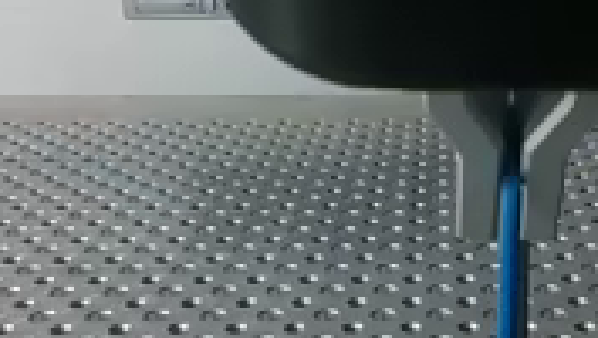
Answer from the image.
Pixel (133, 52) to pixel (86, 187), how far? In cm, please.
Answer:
65.7 centimeters
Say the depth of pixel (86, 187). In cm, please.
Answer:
51.0 centimeters
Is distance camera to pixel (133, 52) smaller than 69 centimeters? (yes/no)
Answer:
No
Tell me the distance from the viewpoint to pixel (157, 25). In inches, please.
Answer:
44.7 inches
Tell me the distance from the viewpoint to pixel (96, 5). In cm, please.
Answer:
113.9 centimeters
